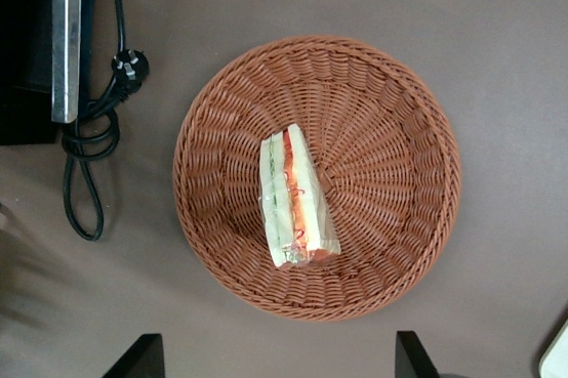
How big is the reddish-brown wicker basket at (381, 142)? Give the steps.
Actual size: about 28.9 cm
Edges: (173, 178), (458, 178)
Size in the image = 458 - 173 = 285 px
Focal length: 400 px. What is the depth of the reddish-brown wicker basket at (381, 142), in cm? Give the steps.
Depth = focal length * actual size / size in the image = 400 * 28.9 / 285 = 40.6 cm
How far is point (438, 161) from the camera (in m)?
0.40
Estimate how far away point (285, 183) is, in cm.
37.8
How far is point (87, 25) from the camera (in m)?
0.42
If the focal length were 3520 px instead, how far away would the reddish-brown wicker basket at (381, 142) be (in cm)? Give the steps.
Depth = focal length * actual size / size in the image = 3520 * 28.9 / 285 = 356.9 cm
